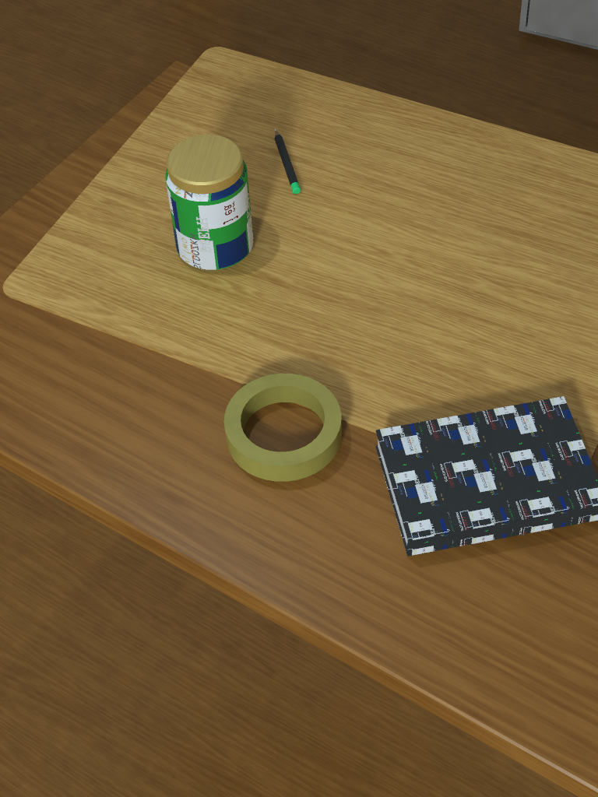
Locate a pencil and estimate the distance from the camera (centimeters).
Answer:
[286, 163], 146.1 centimeters

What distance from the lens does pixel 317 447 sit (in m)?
1.198

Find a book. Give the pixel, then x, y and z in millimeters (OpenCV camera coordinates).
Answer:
[487,475], at (164, 67, 1171)

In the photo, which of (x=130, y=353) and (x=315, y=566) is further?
(x=130, y=353)

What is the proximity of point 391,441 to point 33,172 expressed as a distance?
69.30 inches

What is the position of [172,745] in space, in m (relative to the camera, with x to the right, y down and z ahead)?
(-0.184, 0.504, 1.965)

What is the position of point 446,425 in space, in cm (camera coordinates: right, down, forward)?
(13.2, 2.4, 120.8)

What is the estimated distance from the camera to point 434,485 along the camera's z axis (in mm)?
1167

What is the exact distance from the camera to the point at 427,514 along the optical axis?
1148 mm

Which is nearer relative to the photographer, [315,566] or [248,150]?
[315,566]

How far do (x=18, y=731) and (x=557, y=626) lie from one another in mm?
1122

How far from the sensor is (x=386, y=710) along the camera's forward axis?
1986mm

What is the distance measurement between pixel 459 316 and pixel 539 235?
14.2 cm

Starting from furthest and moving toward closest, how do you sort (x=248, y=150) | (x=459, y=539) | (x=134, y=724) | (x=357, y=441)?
(x=134, y=724)
(x=248, y=150)
(x=357, y=441)
(x=459, y=539)

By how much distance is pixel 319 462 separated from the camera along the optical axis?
1203 mm

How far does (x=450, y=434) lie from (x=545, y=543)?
0.128 metres

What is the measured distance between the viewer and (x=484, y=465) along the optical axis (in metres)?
1.179

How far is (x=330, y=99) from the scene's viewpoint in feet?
5.052

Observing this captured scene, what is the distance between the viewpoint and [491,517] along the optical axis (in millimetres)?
1144
